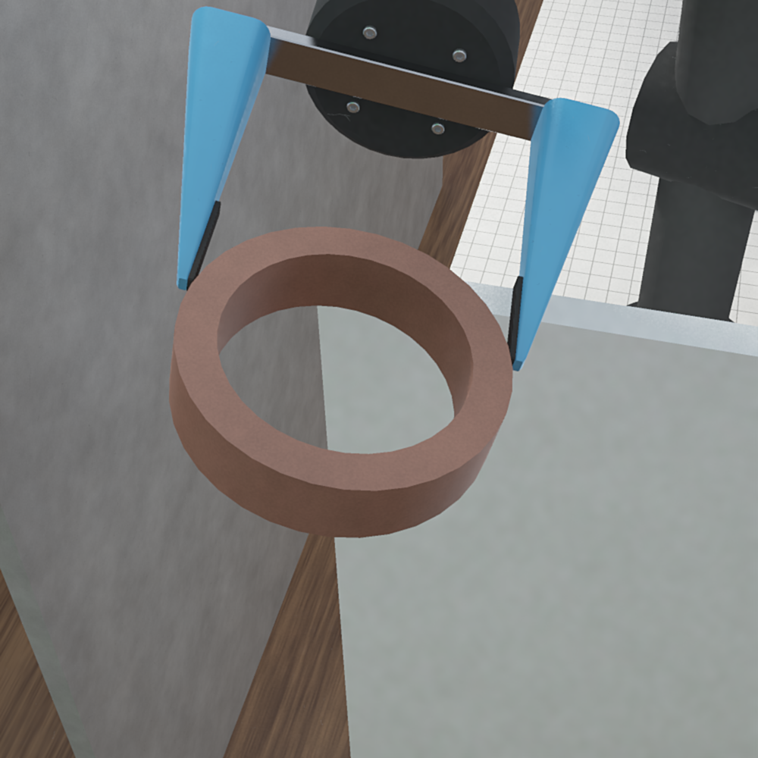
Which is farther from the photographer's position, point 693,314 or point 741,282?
point 741,282

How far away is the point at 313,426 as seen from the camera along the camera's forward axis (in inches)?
61.48

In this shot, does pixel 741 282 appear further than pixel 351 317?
Yes

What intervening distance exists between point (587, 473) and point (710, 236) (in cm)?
16.9

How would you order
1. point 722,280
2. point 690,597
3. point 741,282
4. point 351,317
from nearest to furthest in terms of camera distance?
point 351,317, point 690,597, point 722,280, point 741,282

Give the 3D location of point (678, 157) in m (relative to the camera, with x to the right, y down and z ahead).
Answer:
(0.161, -0.119, 0.662)

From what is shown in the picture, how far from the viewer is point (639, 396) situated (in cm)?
57.8

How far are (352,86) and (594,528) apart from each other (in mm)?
296

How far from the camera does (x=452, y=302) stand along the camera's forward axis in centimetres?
37.9

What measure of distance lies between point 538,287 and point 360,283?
0.058 meters

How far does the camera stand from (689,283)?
723 millimetres

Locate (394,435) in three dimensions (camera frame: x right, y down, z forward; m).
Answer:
(0.008, 0.030, 0.644)

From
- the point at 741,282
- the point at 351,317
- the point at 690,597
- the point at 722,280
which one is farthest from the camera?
the point at 741,282

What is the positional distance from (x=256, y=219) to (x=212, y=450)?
0.880 m

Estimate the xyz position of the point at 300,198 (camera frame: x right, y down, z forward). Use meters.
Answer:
(-0.085, -0.195, 1.333)

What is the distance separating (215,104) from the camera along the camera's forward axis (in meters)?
0.420

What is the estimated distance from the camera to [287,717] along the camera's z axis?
1.445m

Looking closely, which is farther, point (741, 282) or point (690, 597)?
point (741, 282)

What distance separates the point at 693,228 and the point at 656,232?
0.030 meters

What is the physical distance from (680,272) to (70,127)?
39.7 centimetres

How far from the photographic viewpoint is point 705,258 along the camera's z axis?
0.709 m

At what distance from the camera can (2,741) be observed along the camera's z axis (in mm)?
1430

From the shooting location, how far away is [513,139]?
1.020 metres
